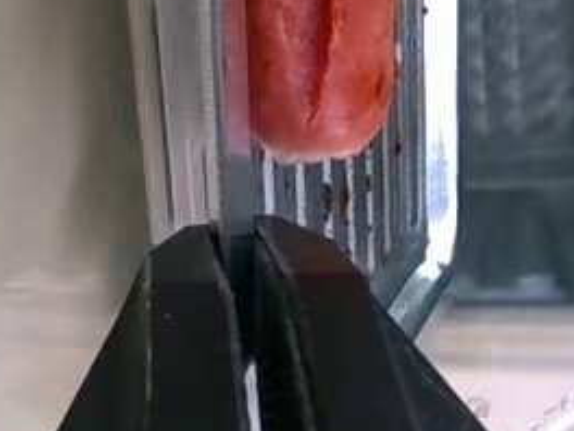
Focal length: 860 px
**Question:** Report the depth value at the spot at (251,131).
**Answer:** ~105 millimetres

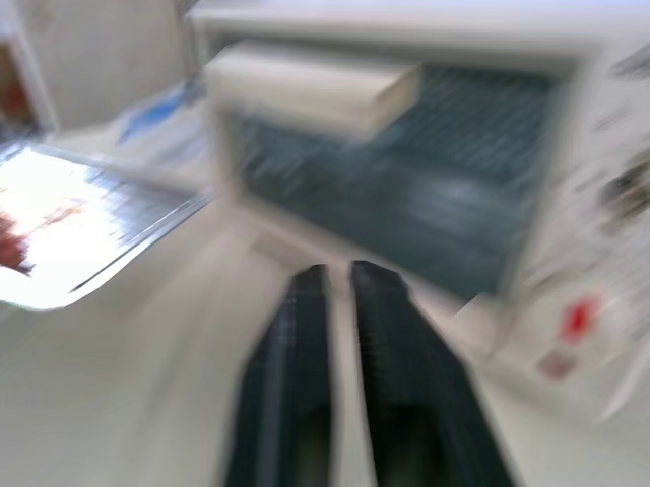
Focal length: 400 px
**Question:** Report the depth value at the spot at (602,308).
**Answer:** ~185 millimetres

